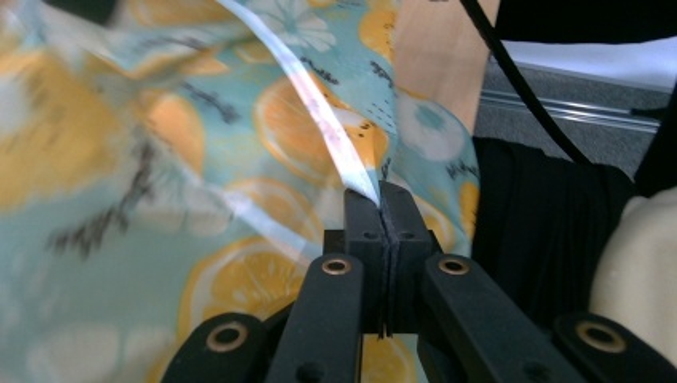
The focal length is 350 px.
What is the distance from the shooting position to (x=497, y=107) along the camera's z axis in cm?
116.7

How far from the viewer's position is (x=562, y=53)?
3.823ft

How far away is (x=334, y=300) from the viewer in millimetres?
64

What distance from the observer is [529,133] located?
110.1 cm

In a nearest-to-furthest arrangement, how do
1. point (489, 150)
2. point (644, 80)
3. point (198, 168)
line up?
1. point (198, 168)
2. point (489, 150)
3. point (644, 80)

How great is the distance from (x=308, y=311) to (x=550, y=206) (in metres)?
0.282

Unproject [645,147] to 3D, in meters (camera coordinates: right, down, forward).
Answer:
(0.894, -0.129, 1.001)

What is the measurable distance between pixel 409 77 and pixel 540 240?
17.2 centimetres

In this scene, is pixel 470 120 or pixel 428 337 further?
pixel 470 120

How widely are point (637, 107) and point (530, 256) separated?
3.921 feet

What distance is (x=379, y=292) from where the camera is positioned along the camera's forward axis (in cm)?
8.5

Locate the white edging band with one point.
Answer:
(320, 120)

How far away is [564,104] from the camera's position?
3.731 feet

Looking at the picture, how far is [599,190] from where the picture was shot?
290 mm

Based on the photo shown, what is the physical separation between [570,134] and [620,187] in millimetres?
930

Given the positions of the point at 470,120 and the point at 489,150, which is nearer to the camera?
the point at 470,120

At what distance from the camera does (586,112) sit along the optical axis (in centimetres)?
109.9

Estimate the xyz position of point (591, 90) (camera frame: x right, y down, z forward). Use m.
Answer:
(0.850, -0.342, 1.156)
